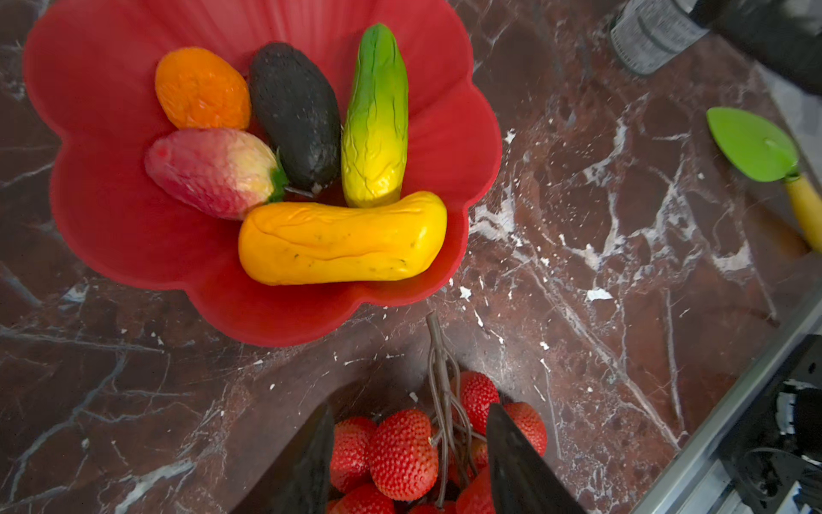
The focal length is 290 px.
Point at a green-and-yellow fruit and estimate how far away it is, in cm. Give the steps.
Position in the image: (375, 132)
Edge pixels: (347, 113), (408, 118)
Apparent size = √((408 − 347)² + (118 − 113)²) = 61 px
Actual size ≈ 3.9 cm
Depth = focal length × actual size ÷ apparent size = 290 × 3.9 ÷ 61 = 18.5 cm
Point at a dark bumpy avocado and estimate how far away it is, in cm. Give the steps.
Position in the image: (292, 93)
Edge pixels: (266, 131), (334, 95)
Apparent size = √((334 − 266)² + (131 − 95)²) = 77 px
Actual size ≈ 4.7 cm
Depth = focal length × actual size ÷ apparent size = 290 × 4.7 ÷ 77 = 17.7 cm
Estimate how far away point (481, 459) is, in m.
0.182
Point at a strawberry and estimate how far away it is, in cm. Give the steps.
Position in the image: (403, 461)
Edge pixels: (368, 464), (435, 449)
Apparent size = √((435 − 368)² + (464 − 449)²) = 69 px
Actual size ≈ 3.5 cm
Depth = focal length × actual size ÷ apparent size = 290 × 3.5 ÷ 69 = 14.7 cm
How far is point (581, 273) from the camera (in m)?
0.265
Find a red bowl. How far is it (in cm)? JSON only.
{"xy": [150, 241], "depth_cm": 15.4}
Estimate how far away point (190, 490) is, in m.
0.171
